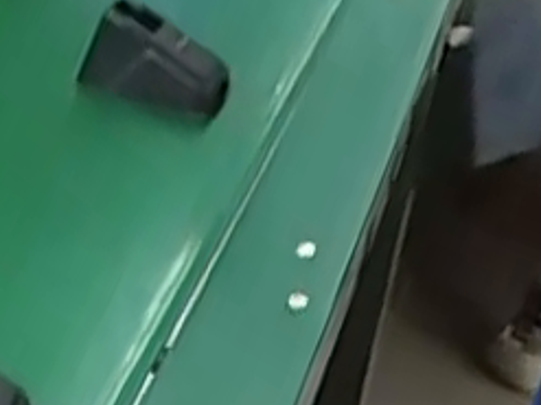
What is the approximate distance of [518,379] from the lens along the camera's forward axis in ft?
5.363

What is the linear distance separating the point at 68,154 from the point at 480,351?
0.788 m

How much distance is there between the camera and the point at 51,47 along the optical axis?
1255 millimetres

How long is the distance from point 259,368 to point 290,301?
0.105 ft

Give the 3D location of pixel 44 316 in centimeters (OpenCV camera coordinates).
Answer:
(-23.1, 11.6, 134.1)

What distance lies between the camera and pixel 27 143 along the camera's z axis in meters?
1.285

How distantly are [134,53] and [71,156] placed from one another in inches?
26.36

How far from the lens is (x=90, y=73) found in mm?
635

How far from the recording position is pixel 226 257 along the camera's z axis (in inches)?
21.18

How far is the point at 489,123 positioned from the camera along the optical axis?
89.2 centimetres

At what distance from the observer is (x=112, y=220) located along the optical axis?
132.3cm

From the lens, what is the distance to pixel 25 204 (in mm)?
1309

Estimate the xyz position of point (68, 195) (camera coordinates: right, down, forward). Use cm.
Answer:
(-20.1, -0.7, 131.3)

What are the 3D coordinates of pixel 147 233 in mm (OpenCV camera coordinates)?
(-123, 31, 1324)

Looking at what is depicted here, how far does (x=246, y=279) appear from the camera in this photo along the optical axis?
538 mm
